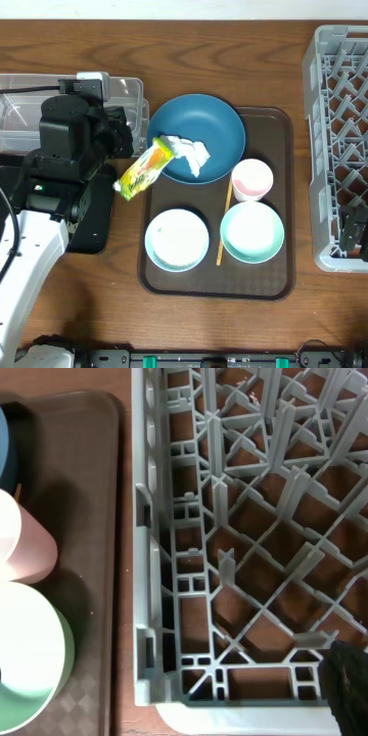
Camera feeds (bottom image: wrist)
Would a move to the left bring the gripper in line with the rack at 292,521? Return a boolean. false
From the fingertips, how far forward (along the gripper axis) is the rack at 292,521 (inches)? ~7.8 in
